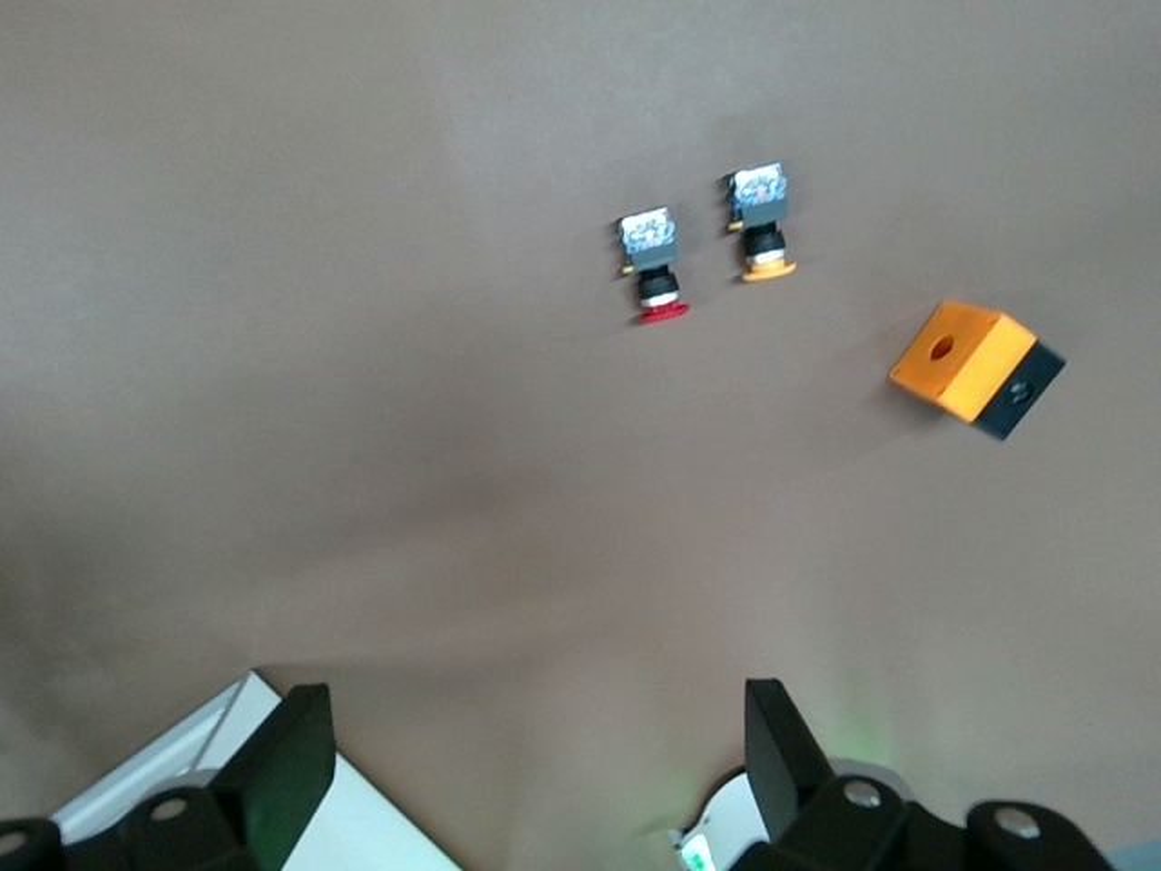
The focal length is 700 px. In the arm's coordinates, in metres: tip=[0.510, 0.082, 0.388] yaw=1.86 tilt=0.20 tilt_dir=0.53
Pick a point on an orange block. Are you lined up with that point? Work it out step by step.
Orange block: pixel (965, 352)
Going straight down, the gripper lands at: (540, 361)
Offset right in the image ≈ 0.301 m
Offset up in the image ≈ 0.012 m
Image right, in the arm's axes = (cos(yaw), sin(yaw)) = (cos(1.86), sin(1.86)) = (-0.285, 0.958)
Image up, in the arm's axes = (-sin(yaw), cos(yaw)) = (-0.958, -0.285)
Move = offset right * image right + offset up * image up = 0.301 * (-0.285, 0.958) + 0.012 * (-0.958, -0.285) = (-0.097, 0.285) m
New position = tip + move = (0.510, 0.082) + (-0.097, 0.285) = (0.413, 0.367) m
Length of the move = sqrt((-0.097)^2 + 0.285^2) = 0.301 m
Lined up (within 0.02 m)? 0.301 >= 0.02, so no
